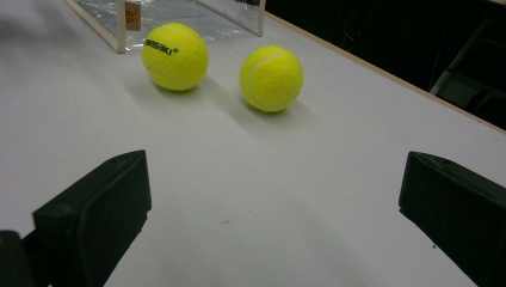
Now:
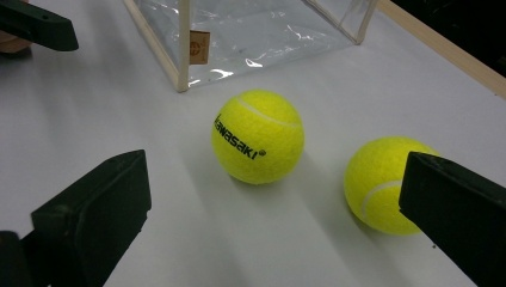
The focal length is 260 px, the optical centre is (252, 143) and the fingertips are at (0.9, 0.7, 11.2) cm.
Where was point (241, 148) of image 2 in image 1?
[161, 49]
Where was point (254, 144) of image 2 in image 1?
[170, 44]
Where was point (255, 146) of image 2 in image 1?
[170, 45]
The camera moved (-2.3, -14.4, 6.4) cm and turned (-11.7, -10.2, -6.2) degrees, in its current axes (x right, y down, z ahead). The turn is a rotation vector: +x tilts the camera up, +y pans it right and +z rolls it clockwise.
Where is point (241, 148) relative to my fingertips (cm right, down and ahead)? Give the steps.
Match in image 1: (161, 49)
Lens distortion: small
With the camera's turn undone = (161, 49) rotated by (11.7, 10.2, 6.2) degrees = (218, -19)
Parallax in y = -19 - 148 = -167 px
Pixels from centre = -19 - 143 = -162 px
Depth = (focal length * move down - pixels from centre * move ahead) / parallax = (260 * (-14.4) - (-162) * 6.4) / (-167) = (-3744 - (-1036.8)) / (-167) = -2707.2 / (-167) = 16.2 cm
Right of the camera = (x - centre x) * depth / focal length = (241 - 252) * 16.2 / 260 = -0.7 cm
Down from the camera = (y - centre y) * depth / focal length = (148 - 143) * 16.2 / 260 = 0.3 cm
From the fingertips = (right, down, depth) - fingertips = (-0.7, 0.3, 16.2) - (0.9, 0.7, 11.2) = (-1.6, -0.4, 5.0) cm
If I closed now, would that point be between the fingertips? no
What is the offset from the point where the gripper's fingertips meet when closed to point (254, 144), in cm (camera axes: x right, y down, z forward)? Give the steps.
Match in image 1: (170, 44)
Lens distortion: small
With the camera's turn undone = (170, 44) rotated by (11.7, 10.2, 6.2) degrees = (227, -24)
Parallax in y = -24 - 144 = -168 px
Pixels from centre = -24 - 143 = -167 px
Depth = (focal length * move down - pixels from centre * move ahead) / parallax = (260 * (-14.4) - (-167) * 6.4) / (-168) = (-3744 - (-1068.8)) / (-168) = -2675.2 / (-168) = 15.9 cm
Right of the camera = (x - centre x) * depth / focal length = (254 - 252) * 15.9 / 260 = 0.1 cm
Down from the camera = (y - centre y) * depth / focal length = (144 - 143) * 15.9 / 260 = 0.1 cm
From the fingertips = (right, down, depth) - fingertips = (0.1, 0.1, 15.9) - (0.9, 0.7, 11.2) = (-0.8, -0.6, 4.7) cm
If I closed now, would that point be between the fingertips? no
